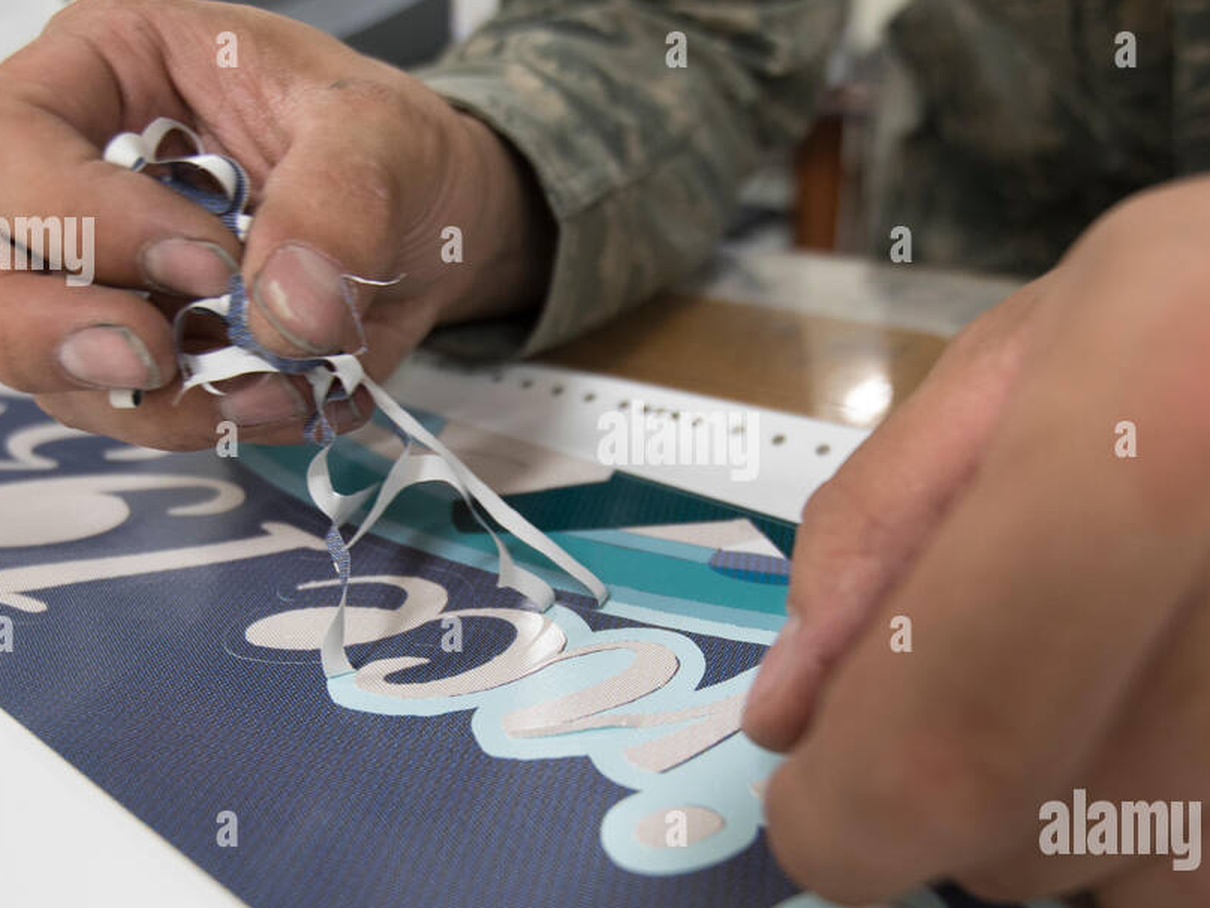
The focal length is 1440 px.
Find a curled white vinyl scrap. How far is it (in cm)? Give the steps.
Location: (334, 388)
Endpoints: (116, 135), (536, 607)
Span in pixels = sqrt((536 - 116)**2 + (607 - 135)**2) = 632 px
Actual span ~ 10.5 cm
Depth = focal length * actual span / span in pixels = 1440 * 10.5 / 632 = 23.9 cm
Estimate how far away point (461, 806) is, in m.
0.184
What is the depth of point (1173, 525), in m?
0.127
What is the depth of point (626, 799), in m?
0.185
